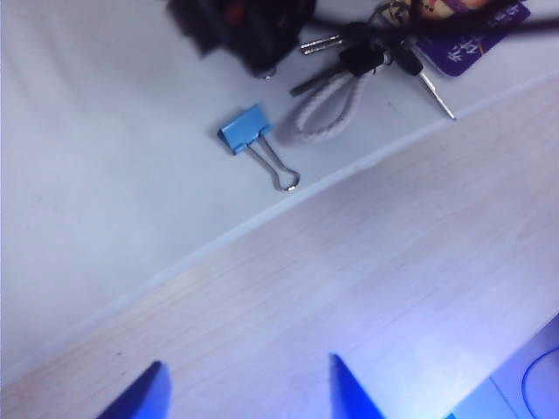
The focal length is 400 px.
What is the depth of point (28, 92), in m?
0.201
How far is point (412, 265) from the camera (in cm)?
27.5
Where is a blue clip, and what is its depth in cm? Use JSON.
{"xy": [251, 127], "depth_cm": 21.0}
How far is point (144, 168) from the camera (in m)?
0.200
